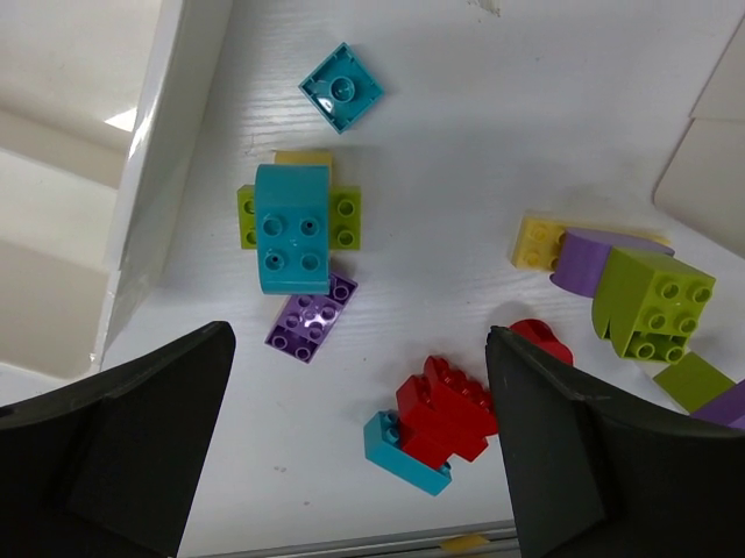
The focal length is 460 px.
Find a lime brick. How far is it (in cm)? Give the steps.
Location: (692, 380)
Endpoints: (675, 401), (710, 365)
Apparent span = √((710 − 675)² + (401 − 365)²) = 50 px
Actual span ≈ 3.2 cm
Distance = focal length × actual span ÷ apparent span = 460 × 3.2 ÷ 50 = 29.4 cm
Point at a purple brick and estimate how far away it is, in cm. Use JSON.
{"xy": [306, 320], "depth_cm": 27.9}
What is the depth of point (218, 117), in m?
0.25
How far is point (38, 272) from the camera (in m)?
0.26
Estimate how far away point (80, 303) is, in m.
0.25
